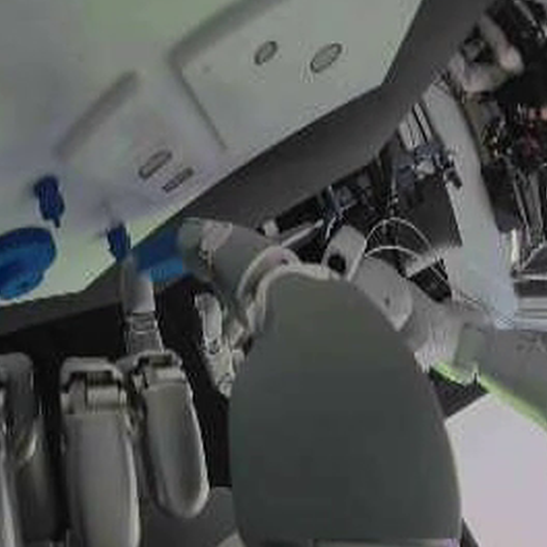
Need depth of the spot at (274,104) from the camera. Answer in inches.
Roughly 7.4 in
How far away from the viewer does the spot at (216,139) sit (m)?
Roughly 0.195 m
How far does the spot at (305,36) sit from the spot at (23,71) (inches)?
Roughly 5.1 in
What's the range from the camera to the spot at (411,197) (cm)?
Roughly 140.8 cm
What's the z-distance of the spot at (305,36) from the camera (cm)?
Roughly 13.4 cm
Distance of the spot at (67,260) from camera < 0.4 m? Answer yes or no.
Yes
